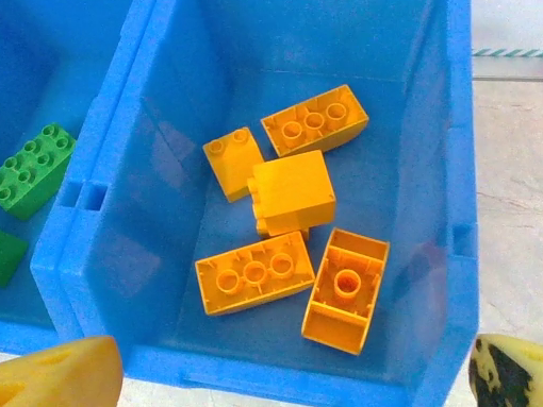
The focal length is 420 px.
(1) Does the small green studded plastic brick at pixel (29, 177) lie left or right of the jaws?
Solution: left
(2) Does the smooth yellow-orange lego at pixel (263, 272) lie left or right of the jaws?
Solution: left
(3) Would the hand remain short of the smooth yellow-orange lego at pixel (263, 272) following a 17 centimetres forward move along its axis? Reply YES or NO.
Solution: NO
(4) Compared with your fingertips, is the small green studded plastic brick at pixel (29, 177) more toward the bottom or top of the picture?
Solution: top
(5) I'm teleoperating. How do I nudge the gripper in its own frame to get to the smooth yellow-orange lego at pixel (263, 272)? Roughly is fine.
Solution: left: 2 centimetres, down: 7 centimetres, forward: 13 centimetres
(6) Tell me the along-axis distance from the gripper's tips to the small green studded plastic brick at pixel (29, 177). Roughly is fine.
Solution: 18 centimetres
